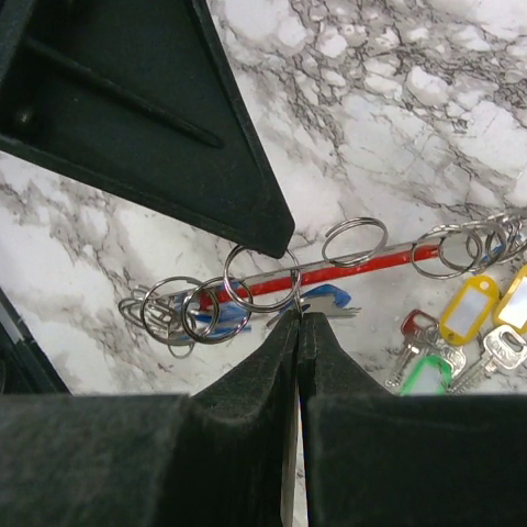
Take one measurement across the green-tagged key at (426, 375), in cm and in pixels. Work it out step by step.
Actual size ≈ 2.5 cm
Endpoints: (410, 375), (451, 375)
Size in pixels = 451 − 410 = 41 px
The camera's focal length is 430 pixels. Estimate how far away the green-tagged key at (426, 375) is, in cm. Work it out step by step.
Depth = focal length × actual size / size in pixels = 430 × 2.5 / 41 = 26.2 cm
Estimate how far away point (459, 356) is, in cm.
26.6
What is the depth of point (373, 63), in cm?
33.8
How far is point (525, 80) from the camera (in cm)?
29.7
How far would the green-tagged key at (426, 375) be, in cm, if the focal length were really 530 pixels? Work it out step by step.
Depth = focal length × actual size / size in pixels = 530 × 2.5 / 41 = 32.3 cm
